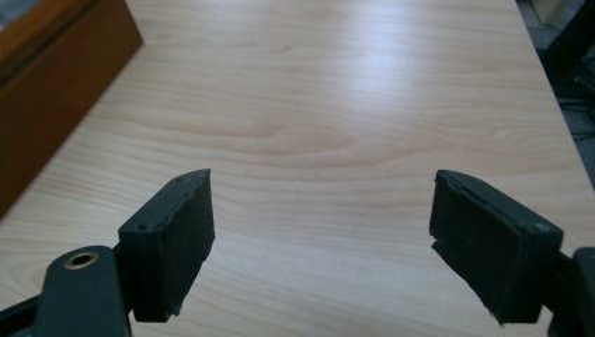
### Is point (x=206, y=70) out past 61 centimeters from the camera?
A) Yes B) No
B)

